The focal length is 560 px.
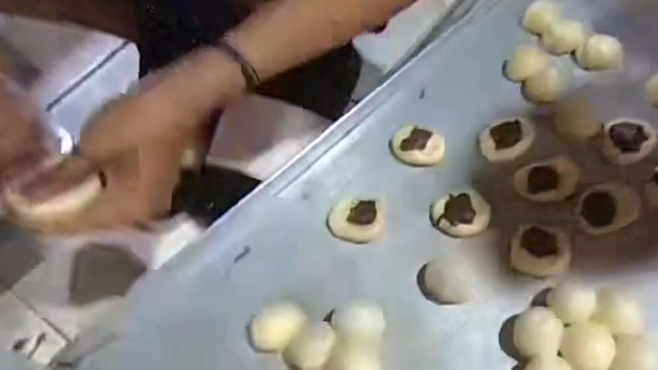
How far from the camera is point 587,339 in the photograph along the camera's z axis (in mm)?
424

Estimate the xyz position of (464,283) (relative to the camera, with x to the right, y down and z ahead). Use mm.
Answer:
(125, 90, 495)

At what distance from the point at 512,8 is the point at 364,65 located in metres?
0.20

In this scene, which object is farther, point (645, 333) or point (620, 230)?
point (620, 230)

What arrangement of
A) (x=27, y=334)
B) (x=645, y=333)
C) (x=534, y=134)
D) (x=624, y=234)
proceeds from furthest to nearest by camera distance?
(x=27, y=334)
(x=534, y=134)
(x=624, y=234)
(x=645, y=333)

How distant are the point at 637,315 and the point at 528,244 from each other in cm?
11.8

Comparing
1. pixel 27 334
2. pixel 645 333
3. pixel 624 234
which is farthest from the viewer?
pixel 27 334

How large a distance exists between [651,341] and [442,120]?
0.33m

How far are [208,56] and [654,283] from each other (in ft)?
1.38

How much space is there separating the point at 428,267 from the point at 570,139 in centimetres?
19.9

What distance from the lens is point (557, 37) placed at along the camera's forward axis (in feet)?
2.04

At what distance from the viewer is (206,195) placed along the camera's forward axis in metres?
0.62

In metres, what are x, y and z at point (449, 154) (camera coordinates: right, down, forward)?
(0.134, -0.033, 0.603)

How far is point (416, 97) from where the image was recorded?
0.64 m

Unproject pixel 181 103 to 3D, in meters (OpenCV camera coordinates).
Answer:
(-0.100, -0.056, 0.434)

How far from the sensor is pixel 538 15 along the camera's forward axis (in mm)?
630

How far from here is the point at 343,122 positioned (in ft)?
2.02

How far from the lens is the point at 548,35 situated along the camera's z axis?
63.0 centimetres

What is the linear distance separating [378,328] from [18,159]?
11.30 inches

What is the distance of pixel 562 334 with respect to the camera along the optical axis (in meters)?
0.43

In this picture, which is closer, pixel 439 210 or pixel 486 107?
pixel 439 210

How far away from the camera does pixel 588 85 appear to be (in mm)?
580
